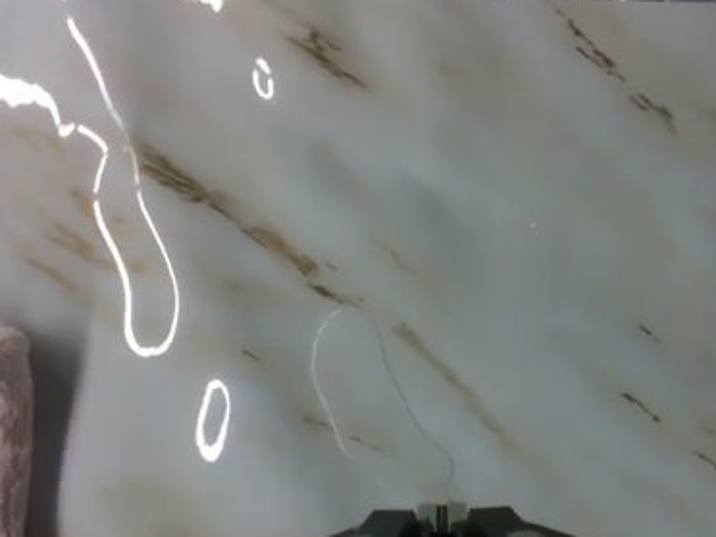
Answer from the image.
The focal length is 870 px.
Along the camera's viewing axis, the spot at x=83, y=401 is 439 millimetres out.
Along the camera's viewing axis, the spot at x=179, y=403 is 433 millimetres out.
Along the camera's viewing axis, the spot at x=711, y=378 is 403 millimetres out.
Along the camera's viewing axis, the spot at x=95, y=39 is 446 millimetres out.
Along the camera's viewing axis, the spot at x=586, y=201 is 414 millimetres out.
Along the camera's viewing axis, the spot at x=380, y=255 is 425 millimetres out.
